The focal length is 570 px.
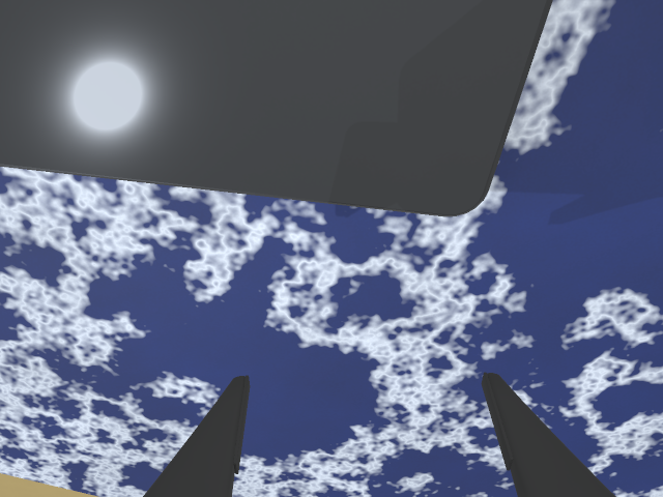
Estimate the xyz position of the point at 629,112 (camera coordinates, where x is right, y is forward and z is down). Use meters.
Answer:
(0.079, 0.150, -0.036)

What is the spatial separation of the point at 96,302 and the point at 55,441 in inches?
3.87

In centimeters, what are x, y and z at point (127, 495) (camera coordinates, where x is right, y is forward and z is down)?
(-10.3, 28.6, 12.5)

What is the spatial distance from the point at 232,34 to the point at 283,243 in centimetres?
6.9

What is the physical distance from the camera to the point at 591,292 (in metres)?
0.190

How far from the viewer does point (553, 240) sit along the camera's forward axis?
0.178m

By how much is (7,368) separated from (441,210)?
0.183 m

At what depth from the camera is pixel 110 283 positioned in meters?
0.196

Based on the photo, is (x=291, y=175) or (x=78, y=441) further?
(x=78, y=441)

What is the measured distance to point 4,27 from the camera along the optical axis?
0.134m

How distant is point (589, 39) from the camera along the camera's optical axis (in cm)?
13.9

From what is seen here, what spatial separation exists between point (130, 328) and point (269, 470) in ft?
0.343

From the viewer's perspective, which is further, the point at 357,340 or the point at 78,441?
the point at 78,441

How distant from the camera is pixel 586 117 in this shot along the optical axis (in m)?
0.152

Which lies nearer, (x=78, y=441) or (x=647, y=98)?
(x=647, y=98)

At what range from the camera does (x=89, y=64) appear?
0.457ft

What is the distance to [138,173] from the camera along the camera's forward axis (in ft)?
0.519
